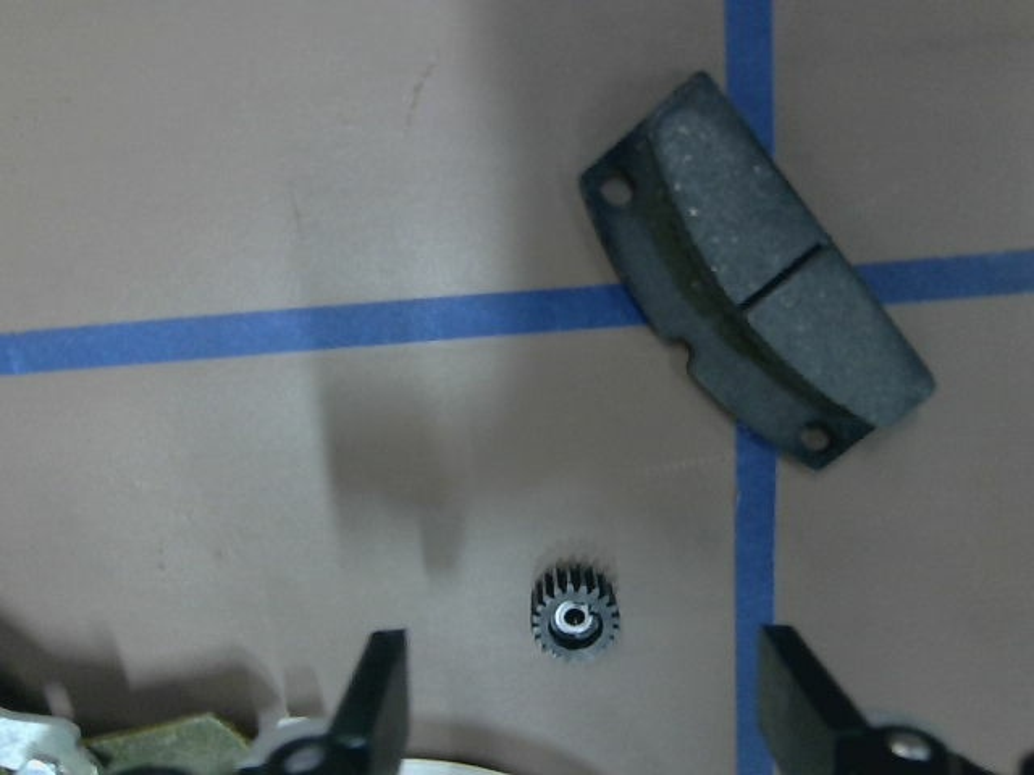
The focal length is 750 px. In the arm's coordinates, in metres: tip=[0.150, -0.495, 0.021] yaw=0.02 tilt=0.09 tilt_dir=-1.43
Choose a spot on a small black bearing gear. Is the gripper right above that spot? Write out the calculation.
Small black bearing gear: pixel (574, 611)
Going straight down, the gripper lands at: (572, 611)
Offset right in the image: about 0.001 m
Offset up in the image: about -0.002 m
Image right, in the arm's axes = (cos(yaw), sin(yaw)) = (cos(0.02), sin(0.02)) = (1.000, 0.020)
Image up, in the arm's axes = (-sin(yaw), cos(yaw)) = (-0.020, 1.000)
Move = offset right * image right + offset up * image up = 0.001 * (1.000, 0.020) + (-0.002) * (-0.020, 1.000) = (0.001, -0.002) m
Goal = tip + move = (0.150, -0.495) + (0.001, -0.002) = (0.151, -0.497) m
Distance to move = sqrt(0.001^2 + (-0.002)^2) = 0.002 m
Lined up (within 0.02 m)? 0.002 < 0.02, so yes
